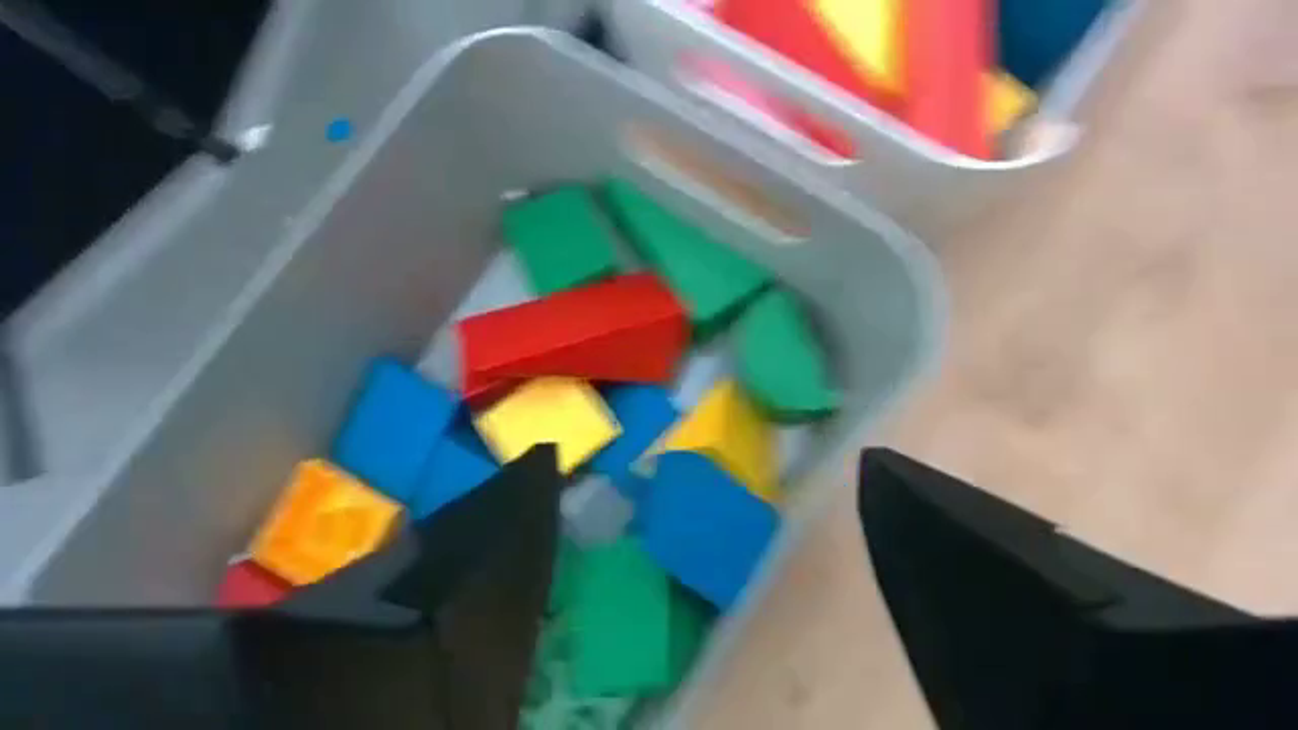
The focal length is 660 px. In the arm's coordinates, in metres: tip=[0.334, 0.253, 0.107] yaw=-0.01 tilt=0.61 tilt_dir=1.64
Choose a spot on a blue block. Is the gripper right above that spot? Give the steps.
Blue block: pixel (706, 532)
Spot straight below the gripper: (709, 507)
Offset right in the image ≈ -0.001 m
Offset up in the image ≈ -0.006 m
Image right, in the arm's axes = (cos(yaw), sin(yaw)) = (cos(-0.01), sin(-0.01)) = (1.000, -0.010)
Image up, in the arm's axes = (-sin(yaw), cos(yaw)) = (0.010, 1.000)
Move = offset right × image right + offset up × image up = -0.001 × (1.000, -0.010) + (-0.006) × (0.010, 1.000) = (-0.001, -0.006) m
New position = tip + move = (0.334, 0.253) + (-0.001, -0.006) = (0.333, 0.247) m
Distance to move = √((-0.001)² + (-0.006)²) = 0.006 m
Lined up (within 0.02 m)? 0.006 < 0.02, so yes
